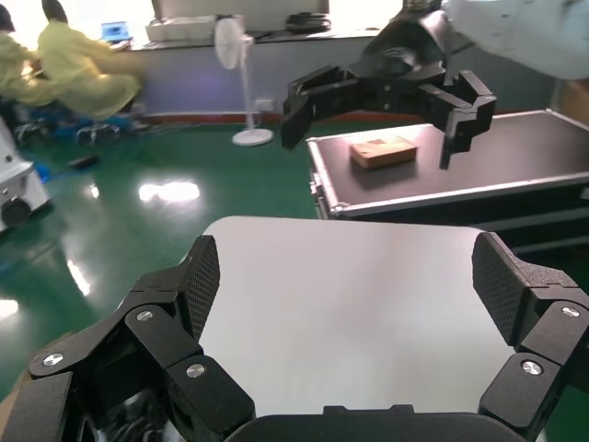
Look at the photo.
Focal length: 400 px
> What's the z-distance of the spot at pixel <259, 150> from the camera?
approximately 3.29m
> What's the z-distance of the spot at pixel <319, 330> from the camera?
approximately 0.59m
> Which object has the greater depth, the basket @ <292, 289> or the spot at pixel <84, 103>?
No basket in view, so I can't say.
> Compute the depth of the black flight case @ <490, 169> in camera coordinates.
approximately 1.60m
